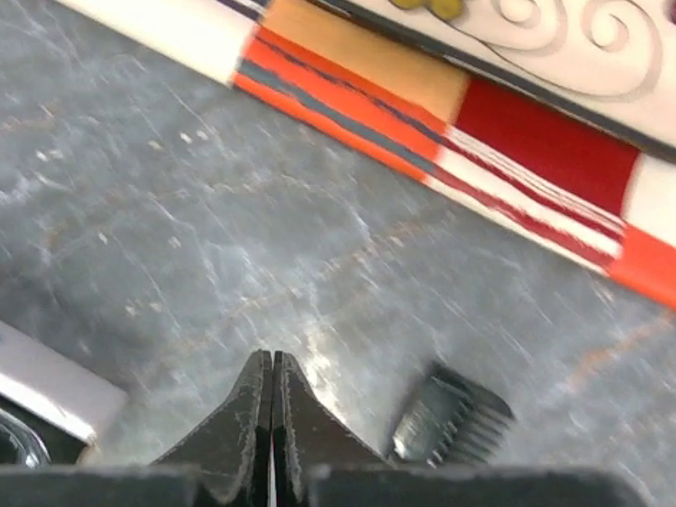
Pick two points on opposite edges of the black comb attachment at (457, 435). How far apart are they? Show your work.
True size ~ 4.5 cm
Endpoints: (405, 406), (491, 454)
Size in the image = sqrt((491 - 405)**2 + (454 - 406)**2) = 98 px
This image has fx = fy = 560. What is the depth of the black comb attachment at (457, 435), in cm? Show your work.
Depth = focal length * true size / size in the image = 560 * 4.5 / 98 = 25.7 cm
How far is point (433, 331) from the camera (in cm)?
25.3
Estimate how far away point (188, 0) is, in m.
0.23
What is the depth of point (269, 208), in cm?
24.5
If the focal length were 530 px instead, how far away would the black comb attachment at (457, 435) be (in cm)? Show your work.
Depth = focal length * true size / size in the image = 530 * 4.5 / 98 = 24.3 cm
